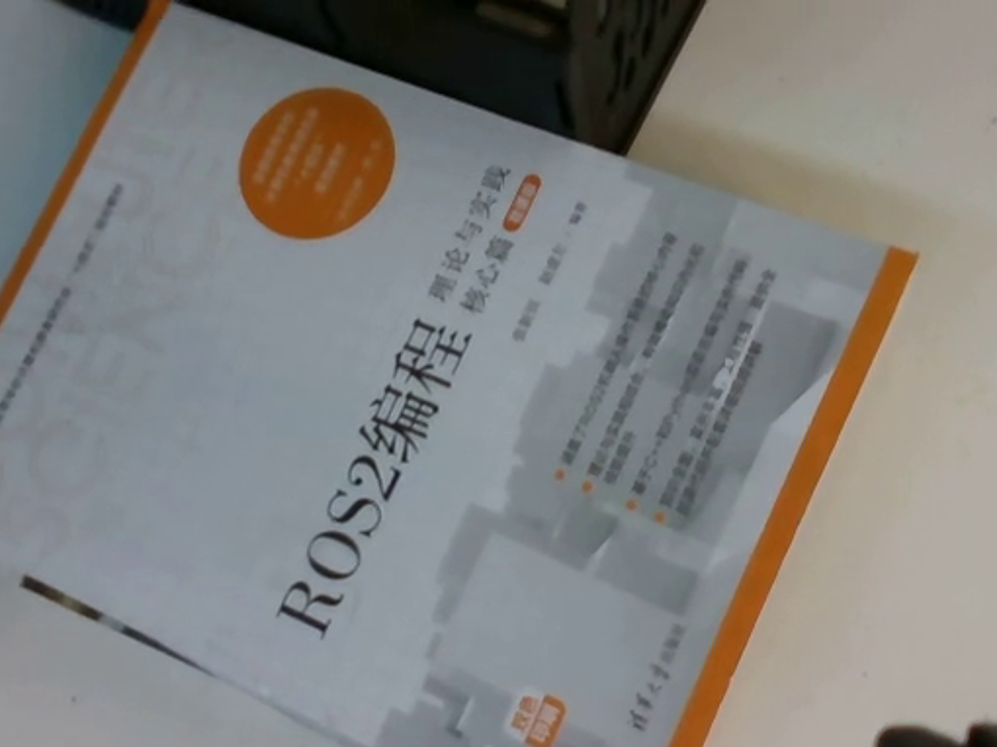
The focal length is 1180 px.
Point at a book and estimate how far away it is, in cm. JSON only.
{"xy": [421, 411], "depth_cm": 36.3}
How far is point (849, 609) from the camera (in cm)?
37.0
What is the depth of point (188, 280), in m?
0.393
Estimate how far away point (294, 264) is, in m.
0.385
